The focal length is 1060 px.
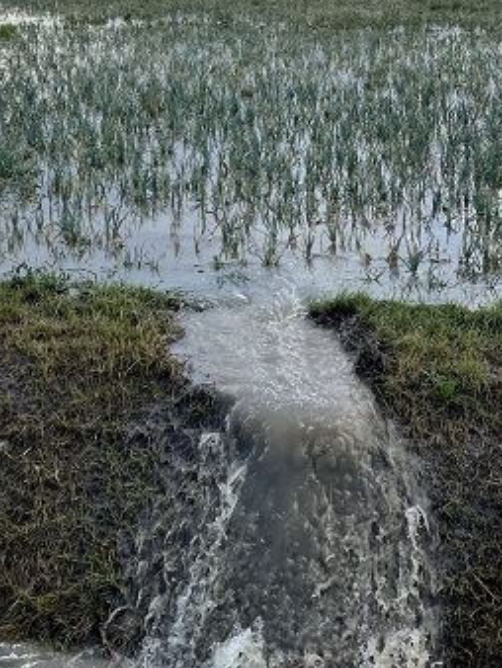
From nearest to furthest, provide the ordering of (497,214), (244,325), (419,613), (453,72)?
(419,613)
(244,325)
(497,214)
(453,72)

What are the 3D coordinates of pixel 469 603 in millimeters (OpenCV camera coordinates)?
(950, 1153, 4730)

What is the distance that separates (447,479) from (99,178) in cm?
531

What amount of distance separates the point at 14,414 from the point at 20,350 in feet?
1.70

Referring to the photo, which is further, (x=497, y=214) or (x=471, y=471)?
(x=497, y=214)

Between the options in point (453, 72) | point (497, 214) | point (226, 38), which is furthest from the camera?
point (226, 38)

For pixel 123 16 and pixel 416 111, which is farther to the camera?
pixel 123 16

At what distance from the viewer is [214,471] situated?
17.3 feet

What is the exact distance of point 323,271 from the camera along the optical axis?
7428 millimetres

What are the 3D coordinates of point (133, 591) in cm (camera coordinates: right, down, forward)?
(-50, 112, 500)

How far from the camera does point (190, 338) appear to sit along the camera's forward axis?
631 centimetres

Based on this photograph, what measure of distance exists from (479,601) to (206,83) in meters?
9.76

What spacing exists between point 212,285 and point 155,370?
4.71 ft

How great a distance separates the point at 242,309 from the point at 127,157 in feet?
12.2

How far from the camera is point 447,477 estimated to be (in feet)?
16.7

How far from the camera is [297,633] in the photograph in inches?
185

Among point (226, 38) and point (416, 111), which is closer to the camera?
point (416, 111)

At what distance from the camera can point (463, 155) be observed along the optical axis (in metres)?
9.43

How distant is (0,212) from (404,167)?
3404 millimetres

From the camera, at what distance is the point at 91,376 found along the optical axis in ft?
19.3

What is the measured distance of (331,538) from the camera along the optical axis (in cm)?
487

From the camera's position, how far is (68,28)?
67.0ft

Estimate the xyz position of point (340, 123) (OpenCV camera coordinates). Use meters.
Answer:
(0.92, -2.18, 10.83)
